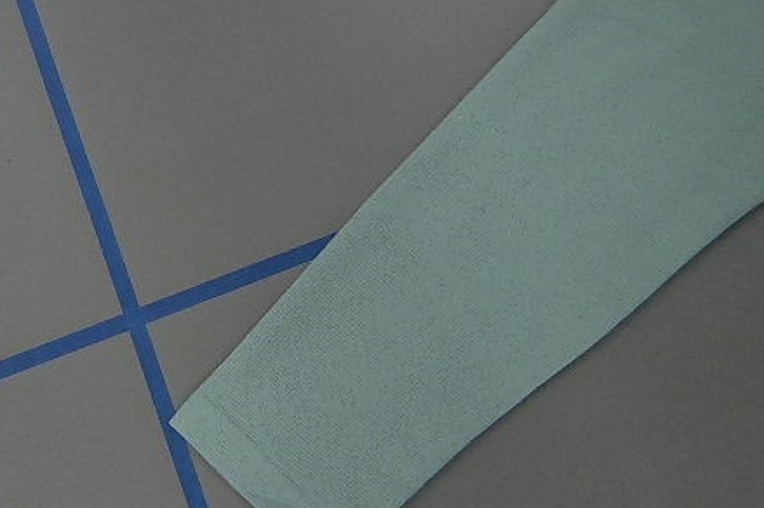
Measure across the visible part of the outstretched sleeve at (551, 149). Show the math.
Physical size: about 14.7 cm
Endpoints: (481, 83), (678, 267)
Size in pixels = sqrt((678 - 481)^2 + (267 - 83)^2) = 270 px
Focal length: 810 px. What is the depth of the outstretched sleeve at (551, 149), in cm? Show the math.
Distance = focal length * physical size / size in pixels = 810 * 14.7 / 270 = 44.1 cm
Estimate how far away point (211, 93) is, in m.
0.475
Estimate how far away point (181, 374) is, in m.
0.453
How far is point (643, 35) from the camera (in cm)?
46.2
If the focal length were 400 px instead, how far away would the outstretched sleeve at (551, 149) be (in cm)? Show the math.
Distance = focal length * physical size / size in pixels = 400 * 14.7 / 270 = 21.8 cm
